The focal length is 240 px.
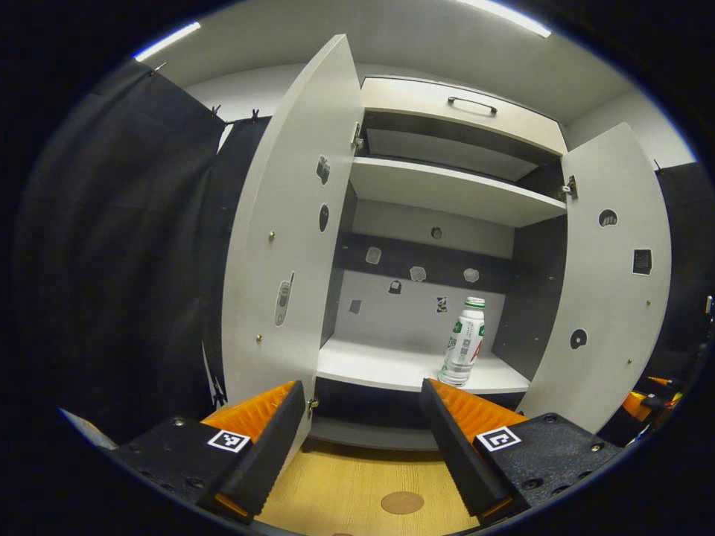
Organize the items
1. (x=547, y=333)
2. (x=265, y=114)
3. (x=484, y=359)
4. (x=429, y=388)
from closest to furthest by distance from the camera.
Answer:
(x=429, y=388) → (x=547, y=333) → (x=484, y=359) → (x=265, y=114)

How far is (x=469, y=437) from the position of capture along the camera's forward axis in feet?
0.220

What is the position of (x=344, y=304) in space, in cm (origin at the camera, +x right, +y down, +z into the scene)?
(-3.8, 11.8, 67.5)

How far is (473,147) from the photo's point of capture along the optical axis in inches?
18.94

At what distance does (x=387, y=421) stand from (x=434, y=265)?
0.493 meters

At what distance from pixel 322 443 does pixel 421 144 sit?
0.935m

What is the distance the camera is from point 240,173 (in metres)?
0.892

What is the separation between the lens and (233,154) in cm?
89.7

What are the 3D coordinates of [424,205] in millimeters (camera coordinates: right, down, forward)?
(186, -200, 631)

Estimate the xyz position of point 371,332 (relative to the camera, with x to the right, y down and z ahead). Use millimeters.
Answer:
(39, 212, 666)

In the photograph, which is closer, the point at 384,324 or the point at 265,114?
the point at 384,324

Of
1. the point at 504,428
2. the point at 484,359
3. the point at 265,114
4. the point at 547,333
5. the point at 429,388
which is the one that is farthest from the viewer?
the point at 265,114

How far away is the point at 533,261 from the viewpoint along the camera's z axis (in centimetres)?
49.4

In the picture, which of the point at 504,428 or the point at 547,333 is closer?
the point at 504,428

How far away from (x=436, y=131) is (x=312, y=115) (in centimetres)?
40.0

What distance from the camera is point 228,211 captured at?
87.4 centimetres

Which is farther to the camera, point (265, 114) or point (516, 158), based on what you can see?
point (265, 114)

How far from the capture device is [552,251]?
41.3 centimetres

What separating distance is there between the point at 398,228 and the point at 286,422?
24.76 inches

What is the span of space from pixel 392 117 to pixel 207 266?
2.917ft

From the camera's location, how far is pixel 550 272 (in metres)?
0.412

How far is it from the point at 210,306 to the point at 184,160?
709 mm

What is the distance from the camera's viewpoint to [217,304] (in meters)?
0.851
